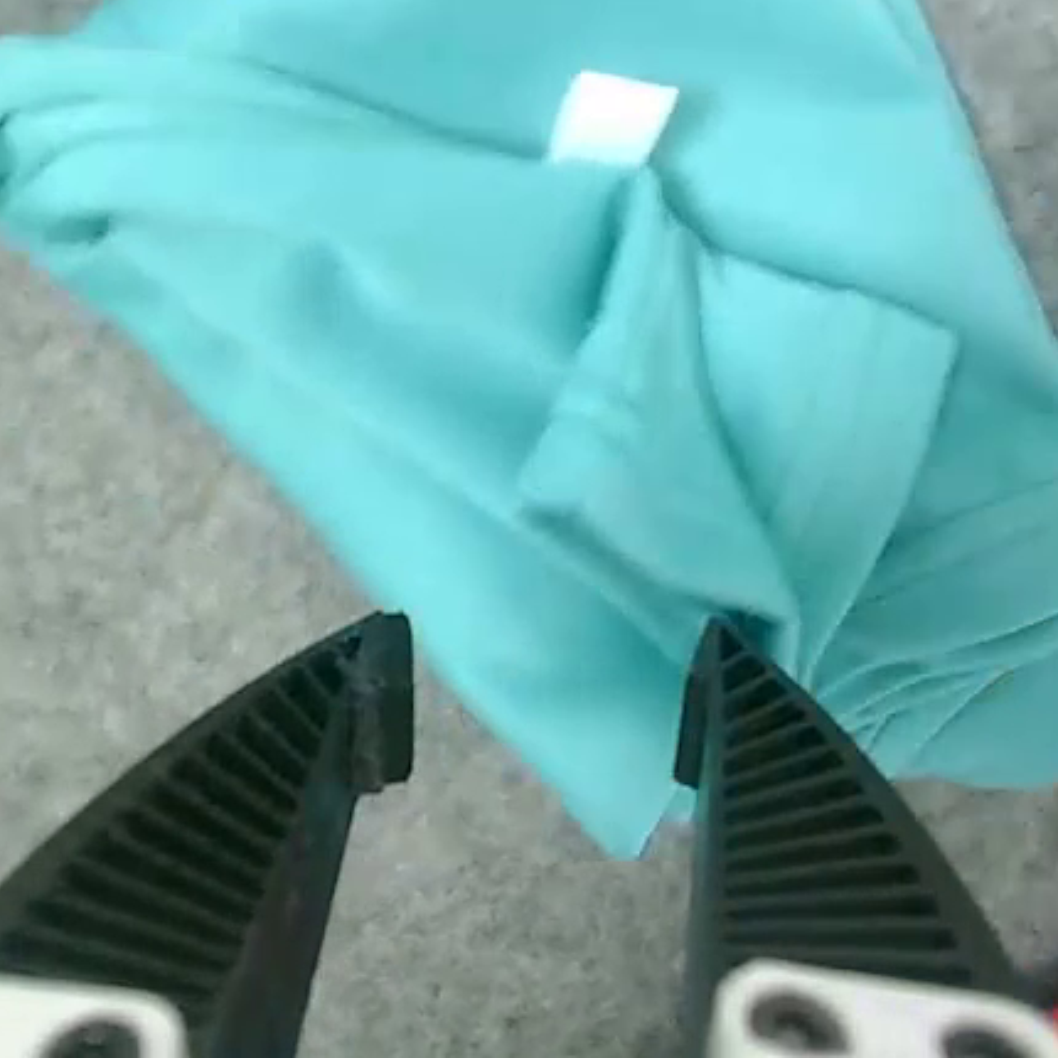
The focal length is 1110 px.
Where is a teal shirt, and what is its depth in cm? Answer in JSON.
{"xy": [537, 321], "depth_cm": 14.9}
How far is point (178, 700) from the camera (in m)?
0.21
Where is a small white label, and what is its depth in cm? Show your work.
Position in the image: (613, 114)
Opposite edges: (560, 113), (661, 134)
Size in pixels = √((661 - 560)² + (134 - 113)²) = 103 px
Physical size ≈ 1.5 cm
Depth = focal length × physical size / size in pixels = 1110 × 1.5 / 103 = 16.2 cm
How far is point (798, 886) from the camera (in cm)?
9.0
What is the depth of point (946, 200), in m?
0.17
